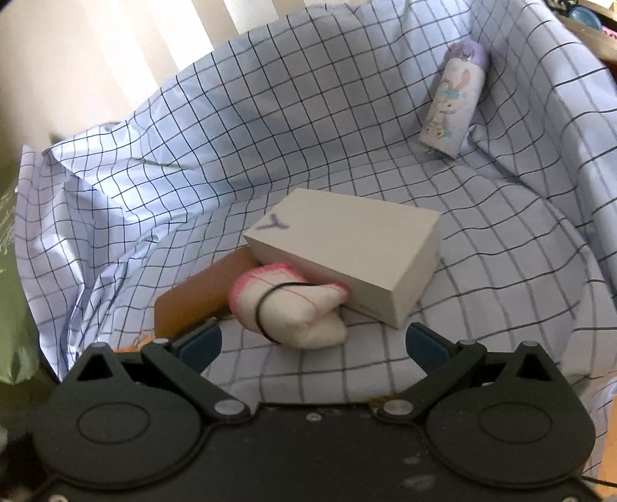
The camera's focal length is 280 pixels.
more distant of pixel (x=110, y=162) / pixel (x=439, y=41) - Pixel (x=110, y=162)
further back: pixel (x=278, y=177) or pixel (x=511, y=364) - Pixel (x=278, y=177)
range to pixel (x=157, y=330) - 0.291 m
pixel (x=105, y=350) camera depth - 0.067 m
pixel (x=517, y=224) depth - 0.243 m
